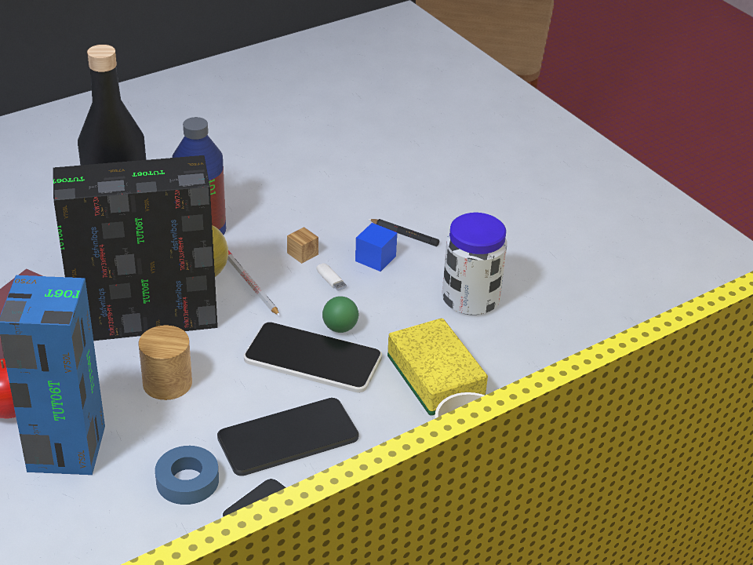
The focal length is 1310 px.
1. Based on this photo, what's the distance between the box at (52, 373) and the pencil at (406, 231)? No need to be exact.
around 0.6 m
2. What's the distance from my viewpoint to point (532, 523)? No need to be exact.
around 1.0 m
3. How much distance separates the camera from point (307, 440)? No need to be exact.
around 1.4 m
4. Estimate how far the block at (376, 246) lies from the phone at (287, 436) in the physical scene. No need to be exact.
around 0.3 m
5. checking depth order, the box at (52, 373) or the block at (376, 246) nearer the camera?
the box
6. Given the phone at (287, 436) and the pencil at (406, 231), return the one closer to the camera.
the phone
